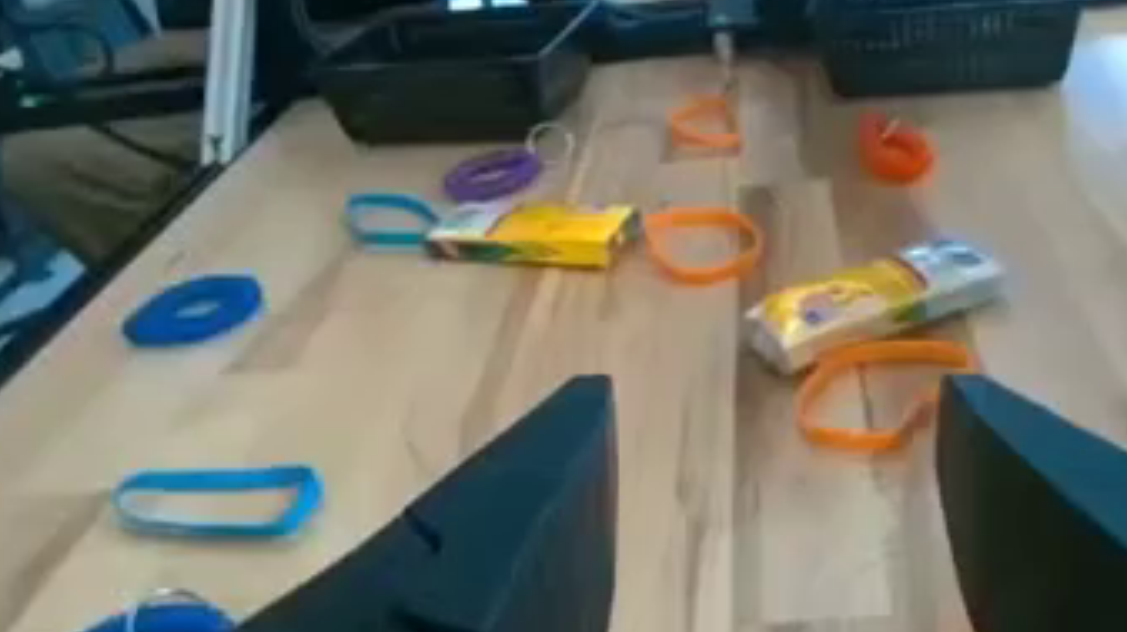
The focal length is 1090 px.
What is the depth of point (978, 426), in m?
0.093
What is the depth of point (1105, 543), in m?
0.072
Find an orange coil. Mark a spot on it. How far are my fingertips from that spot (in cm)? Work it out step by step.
Where the fingertips would meet: at (800, 413), depth ≈ 10.9 cm
Orange coil: at (690, 215), depth ≈ 51.5 cm
Ahead = object depth - fingertip depth = 51.5 - 10.9 = 40.6 cm
Right of the fingertips ≈ -1.3 cm
Down from the fingertips ≈ -2.5 cm
Distance = √(ahead² + right² + down²) = √(40.6² + (-1.3)² + (-2.5)²) = 40.7 cm
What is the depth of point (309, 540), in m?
0.349
